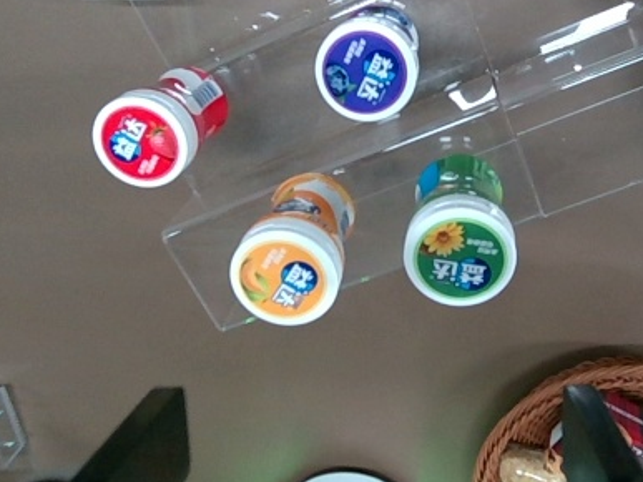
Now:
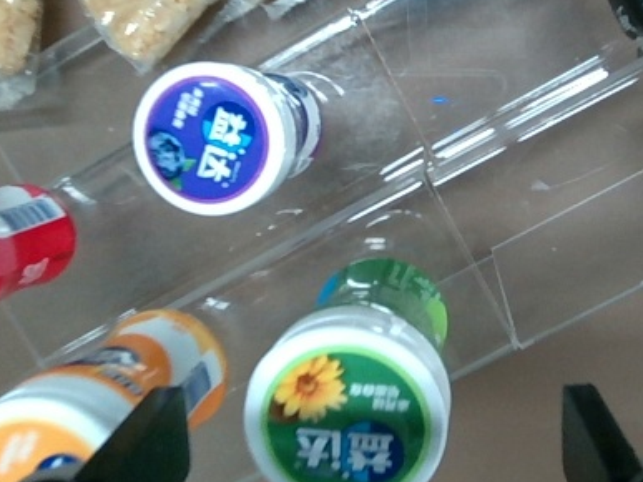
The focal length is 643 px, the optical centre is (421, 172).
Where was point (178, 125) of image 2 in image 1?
[347, 61]
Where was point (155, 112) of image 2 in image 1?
[332, 51]
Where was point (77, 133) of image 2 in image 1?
[200, 14]
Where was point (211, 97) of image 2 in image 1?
[371, 45]
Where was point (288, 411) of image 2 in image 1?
[430, 249]
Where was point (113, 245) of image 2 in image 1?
hidden
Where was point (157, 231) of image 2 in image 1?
[261, 97]
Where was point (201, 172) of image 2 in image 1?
[359, 93]
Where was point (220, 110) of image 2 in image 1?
[376, 55]
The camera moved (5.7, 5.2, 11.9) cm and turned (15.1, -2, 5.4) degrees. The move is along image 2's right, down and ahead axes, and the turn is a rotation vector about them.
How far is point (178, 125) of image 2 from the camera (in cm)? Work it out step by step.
Same point in image 1: (347, 61)
Lens distortion: small
Corrected for the turn = (347, 61) rotated by (-15.1, 2, -5.4) degrees = (368, 238)
Shift in x = 368 - 178 = 190 px
Pixels from centre = 368 - 421 = -53 px
Depth = (focal length × move right - pixels from centre × move ahead) / shift = (643 × 5.7 - (-53) × 11.9) / 190 = (3665.1 - (-630.7)) / 190 = 4295.8 / 190 = 22.6 cm
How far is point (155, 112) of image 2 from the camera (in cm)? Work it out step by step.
Same point in image 1: (332, 51)
Lens distortion: small
Corrected for the turn = (332, 51) rotated by (-15.1, 2, -5.4) degrees = (353, 230)
Shift in x = 353 - 155 = 198 px
Pixels from centre = 353 - 421 = -68 px
Depth = (focal length × move right - pixels from centre × move ahead) / shift = (643 × 5.7 - (-68) × 11.9) / 198 = (3665.1 - (-809.2)) / 198 = 4474.3 / 198 = 22.6 cm
